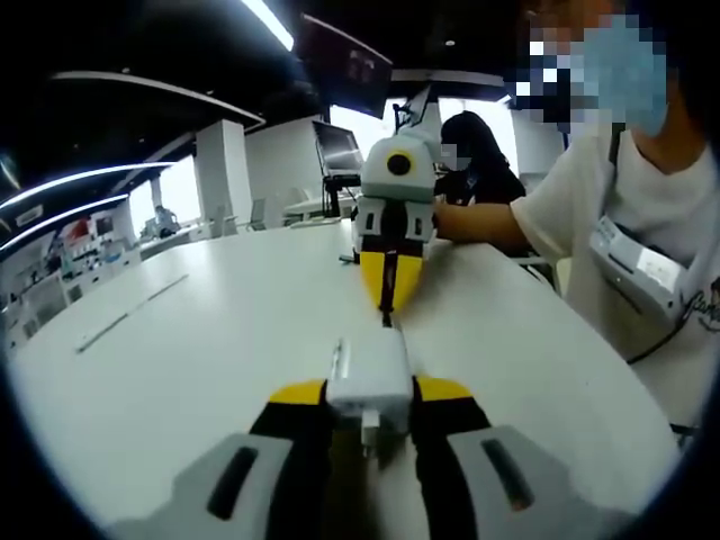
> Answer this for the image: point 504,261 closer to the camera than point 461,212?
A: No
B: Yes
B
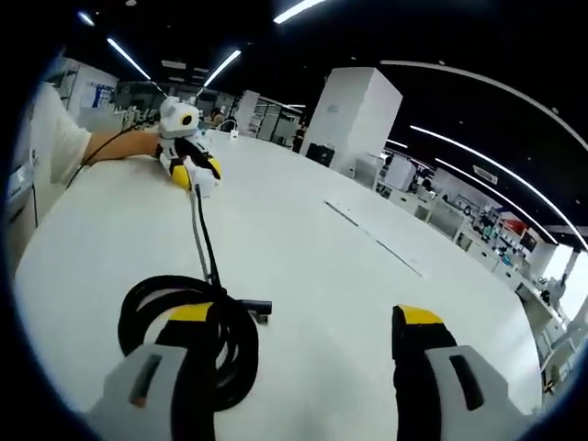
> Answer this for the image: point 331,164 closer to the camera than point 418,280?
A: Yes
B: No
B
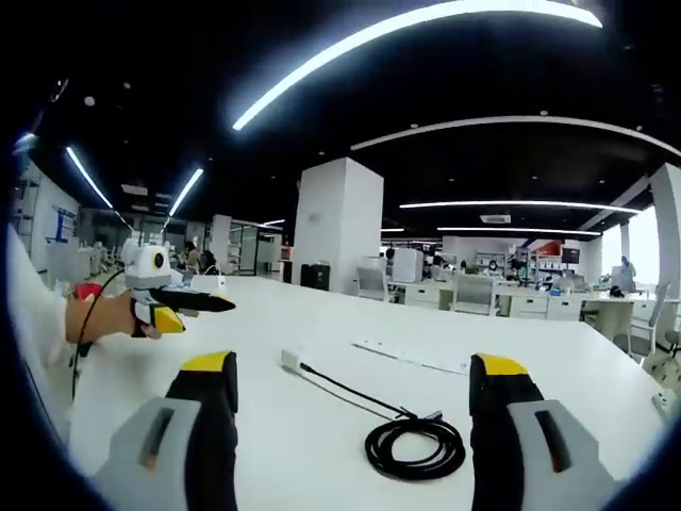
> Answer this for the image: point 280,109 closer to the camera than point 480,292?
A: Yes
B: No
B
